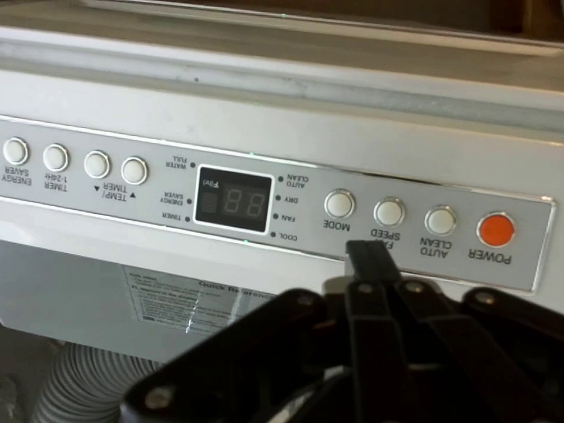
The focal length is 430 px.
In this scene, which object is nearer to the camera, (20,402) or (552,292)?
(552,292)

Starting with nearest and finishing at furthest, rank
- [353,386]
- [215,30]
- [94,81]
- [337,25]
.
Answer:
[353,386] < [94,81] < [215,30] < [337,25]

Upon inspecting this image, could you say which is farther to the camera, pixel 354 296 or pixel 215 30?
pixel 215 30

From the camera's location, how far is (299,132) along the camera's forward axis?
223 mm

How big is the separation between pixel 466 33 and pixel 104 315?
0.36m

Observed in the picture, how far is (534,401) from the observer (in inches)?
2.90

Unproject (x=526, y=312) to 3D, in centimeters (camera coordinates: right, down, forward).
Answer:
(6.4, 2.7, 11.2)

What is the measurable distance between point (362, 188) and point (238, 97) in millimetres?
82

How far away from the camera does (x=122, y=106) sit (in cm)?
23.8

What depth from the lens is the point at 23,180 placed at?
0.839 ft

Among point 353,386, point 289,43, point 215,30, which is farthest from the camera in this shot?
point 215,30

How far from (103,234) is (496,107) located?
0.22 m

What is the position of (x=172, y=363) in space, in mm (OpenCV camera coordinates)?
(-24, 34, 96)

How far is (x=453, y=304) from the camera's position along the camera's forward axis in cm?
12.3

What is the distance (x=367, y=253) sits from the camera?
154mm

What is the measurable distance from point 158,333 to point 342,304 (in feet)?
0.75

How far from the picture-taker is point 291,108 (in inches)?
8.77

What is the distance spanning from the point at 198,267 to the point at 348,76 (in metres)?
0.13

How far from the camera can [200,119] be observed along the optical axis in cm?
23.1

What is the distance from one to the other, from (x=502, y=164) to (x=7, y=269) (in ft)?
1.08

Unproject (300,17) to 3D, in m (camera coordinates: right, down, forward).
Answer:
(0.016, -0.163, 0.363)

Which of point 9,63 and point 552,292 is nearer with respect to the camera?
point 552,292

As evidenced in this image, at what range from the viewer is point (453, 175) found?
213 mm
